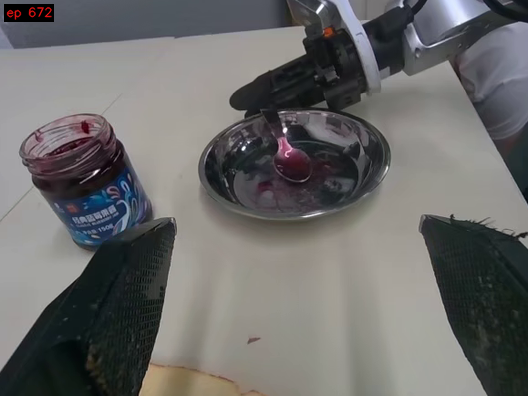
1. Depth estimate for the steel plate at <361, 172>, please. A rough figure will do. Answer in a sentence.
Judging by eye, the steel plate at <361, 172> is 26 cm from the camera.
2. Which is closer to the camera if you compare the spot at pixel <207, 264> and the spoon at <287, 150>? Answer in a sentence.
The spot at pixel <207, 264> and the spoon at <287, 150> differ in depth, and the closer of them is the spot at pixel <207, 264>.
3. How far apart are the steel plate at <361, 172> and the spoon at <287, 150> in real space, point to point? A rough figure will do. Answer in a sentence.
Between the steel plate at <361, 172> and the spoon at <287, 150>, the distance is 6 cm.
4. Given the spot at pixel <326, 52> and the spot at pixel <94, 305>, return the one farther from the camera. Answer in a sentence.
Depth comparison of the spot at pixel <326, 52> and the spot at pixel <94, 305>: the farther is the spot at pixel <326, 52>.
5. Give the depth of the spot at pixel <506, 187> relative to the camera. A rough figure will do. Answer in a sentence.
Relative to the camera, the spot at pixel <506, 187> sits at a depth of 24 cm.
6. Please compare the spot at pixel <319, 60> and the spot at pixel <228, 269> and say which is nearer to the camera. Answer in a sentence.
In the comparison between the spot at pixel <319, 60> and the spot at pixel <228, 269>, the closer to the camera is the spot at pixel <228, 269>.
